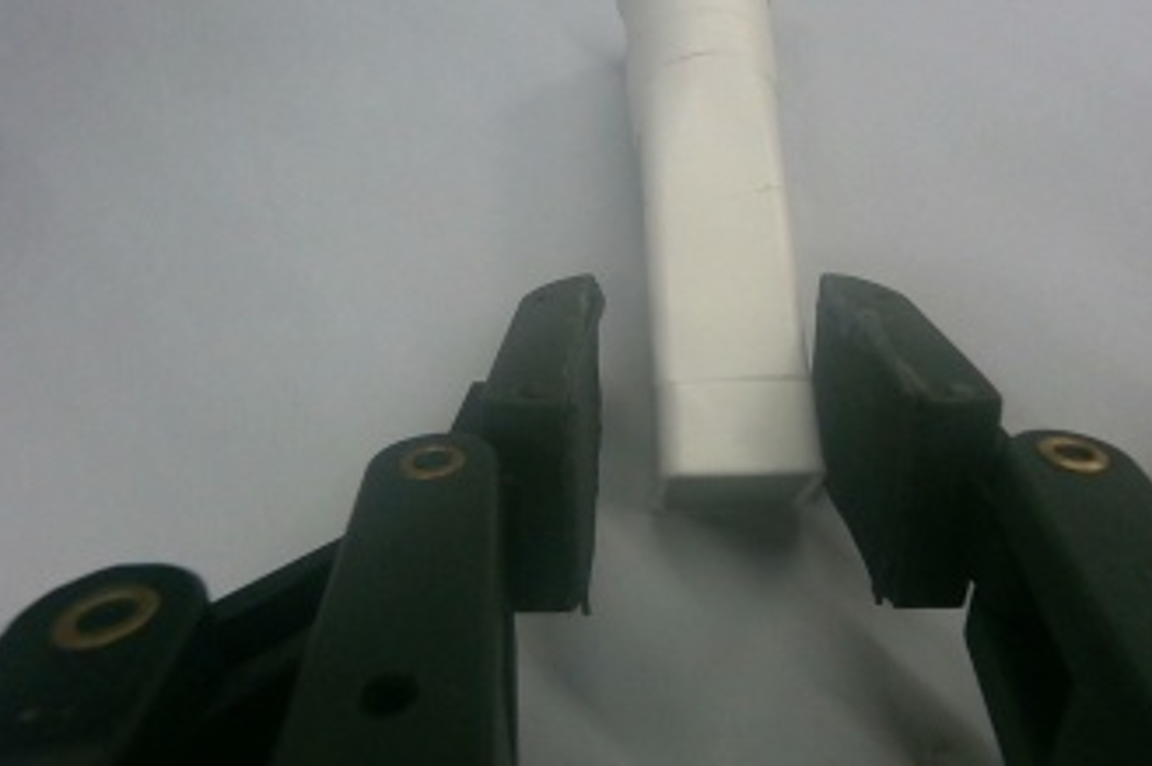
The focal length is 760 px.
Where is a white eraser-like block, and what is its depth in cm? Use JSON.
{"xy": [733, 396], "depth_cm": 8.1}
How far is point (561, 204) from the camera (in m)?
0.125
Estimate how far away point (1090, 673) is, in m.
0.052
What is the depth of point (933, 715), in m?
0.092
